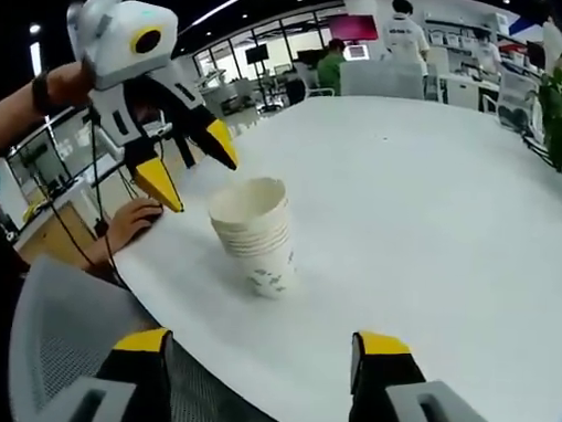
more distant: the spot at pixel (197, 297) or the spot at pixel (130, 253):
The spot at pixel (130, 253).
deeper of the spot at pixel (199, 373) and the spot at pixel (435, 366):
The spot at pixel (199, 373).
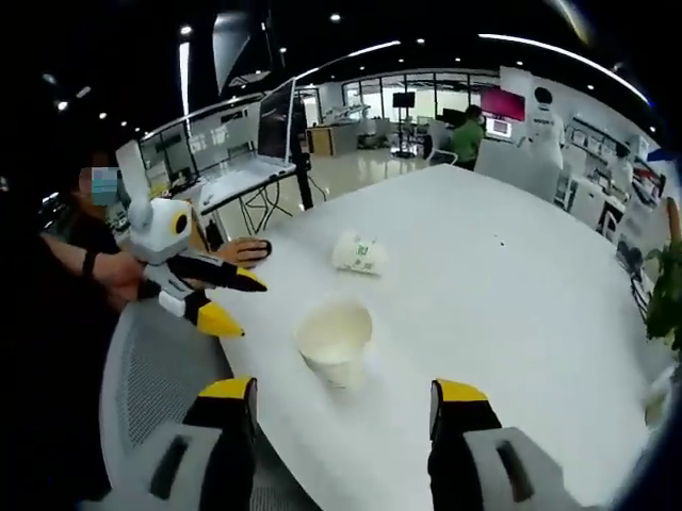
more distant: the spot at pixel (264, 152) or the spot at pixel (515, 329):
The spot at pixel (264, 152).
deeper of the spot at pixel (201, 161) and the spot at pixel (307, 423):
The spot at pixel (201, 161).
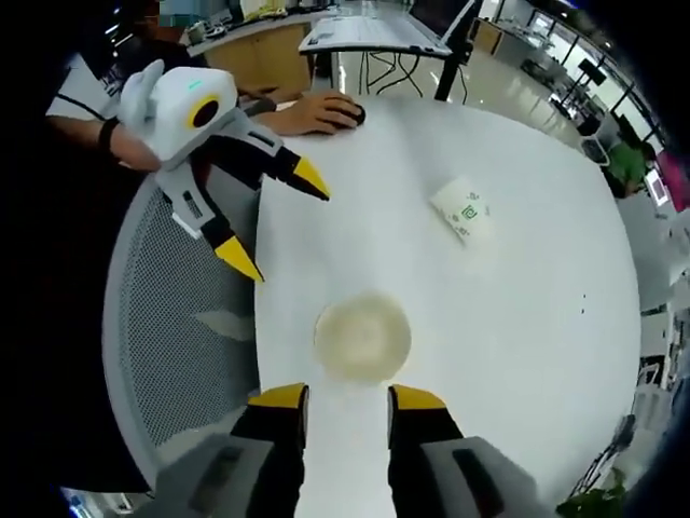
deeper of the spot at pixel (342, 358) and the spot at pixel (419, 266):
The spot at pixel (419, 266).
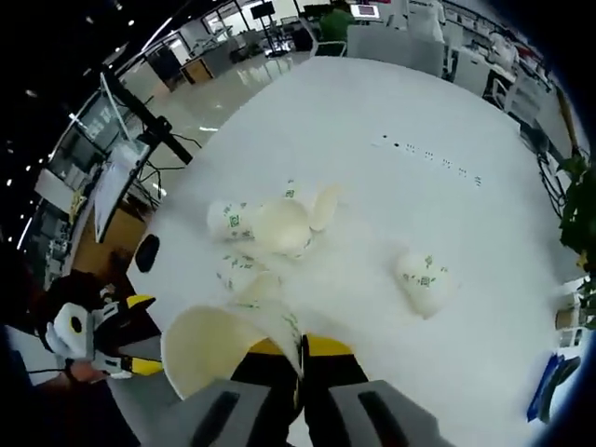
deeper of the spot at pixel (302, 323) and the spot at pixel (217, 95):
The spot at pixel (217, 95).
